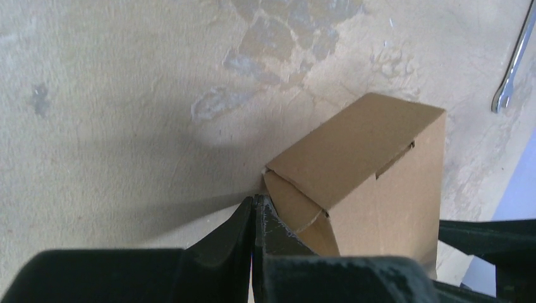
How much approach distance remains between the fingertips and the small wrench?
174 millimeters
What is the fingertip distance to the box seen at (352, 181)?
51 millimeters
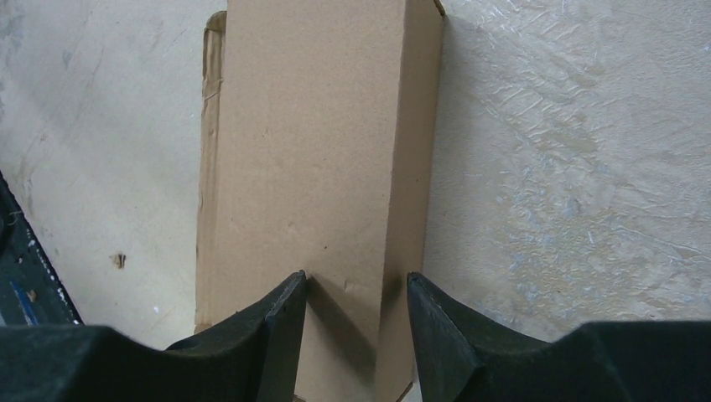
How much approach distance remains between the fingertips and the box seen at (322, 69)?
56 millimeters
